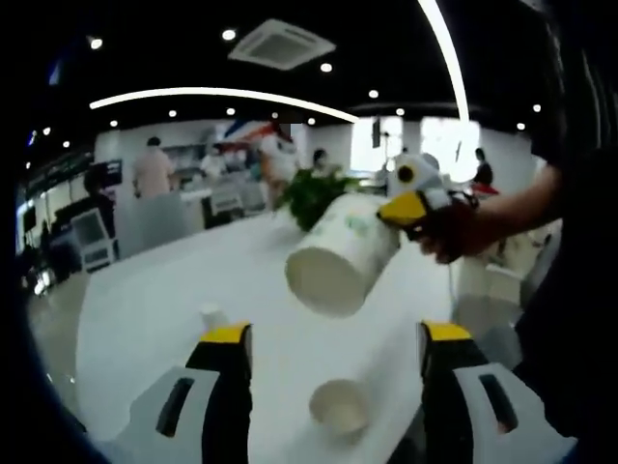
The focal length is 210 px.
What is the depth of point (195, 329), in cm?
37.5
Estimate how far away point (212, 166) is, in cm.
341.3
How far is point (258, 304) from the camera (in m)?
0.491
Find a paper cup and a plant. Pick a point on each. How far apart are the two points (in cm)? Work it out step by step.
Paper cup: at (333, 270), depth ~ 11.8 cm
Plant: at (310, 193), depth ~ 74.0 cm
Offset in the image plane ~ 19.2 cm
Depth offset = 74.0 - 11.8 = 62.2 cm
Total distance = sqrt(offset in the image plane**2 + depth offset**2) = sqrt(19.2**2 + 62.2**2) = 65.1 cm
